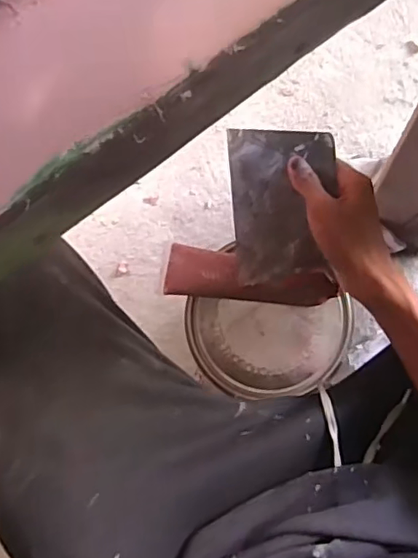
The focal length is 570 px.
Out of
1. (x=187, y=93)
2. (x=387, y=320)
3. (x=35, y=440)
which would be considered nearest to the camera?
(x=187, y=93)

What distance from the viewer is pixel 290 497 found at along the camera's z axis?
0.463 metres

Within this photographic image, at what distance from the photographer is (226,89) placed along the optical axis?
227mm

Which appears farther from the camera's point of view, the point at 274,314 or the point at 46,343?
the point at 274,314

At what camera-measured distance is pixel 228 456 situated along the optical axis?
0.460 m

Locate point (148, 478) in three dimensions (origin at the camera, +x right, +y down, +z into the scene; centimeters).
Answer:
(-4.3, 14.4, 43.7)

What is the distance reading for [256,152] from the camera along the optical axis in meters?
0.514

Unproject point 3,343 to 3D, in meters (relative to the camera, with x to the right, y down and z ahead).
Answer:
(-0.141, 0.042, 0.412)

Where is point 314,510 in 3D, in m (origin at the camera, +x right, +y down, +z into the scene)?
(0.086, 0.182, 0.466)

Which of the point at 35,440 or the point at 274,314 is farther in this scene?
the point at 274,314

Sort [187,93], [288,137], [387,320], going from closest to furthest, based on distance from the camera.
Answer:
[187,93] → [387,320] → [288,137]

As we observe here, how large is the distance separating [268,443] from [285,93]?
0.500 meters

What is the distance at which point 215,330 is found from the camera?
0.569m

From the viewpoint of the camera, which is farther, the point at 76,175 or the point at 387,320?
the point at 387,320

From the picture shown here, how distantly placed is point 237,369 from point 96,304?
172mm

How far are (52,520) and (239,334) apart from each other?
0.228 meters

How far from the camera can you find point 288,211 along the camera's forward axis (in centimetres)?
51.8

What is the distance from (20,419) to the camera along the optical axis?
1.351 ft

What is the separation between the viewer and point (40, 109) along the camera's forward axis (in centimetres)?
21.6

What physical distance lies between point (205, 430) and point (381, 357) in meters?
0.159

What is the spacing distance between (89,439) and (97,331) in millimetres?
76

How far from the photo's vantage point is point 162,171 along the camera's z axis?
0.798 metres

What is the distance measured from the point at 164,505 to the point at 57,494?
77 mm
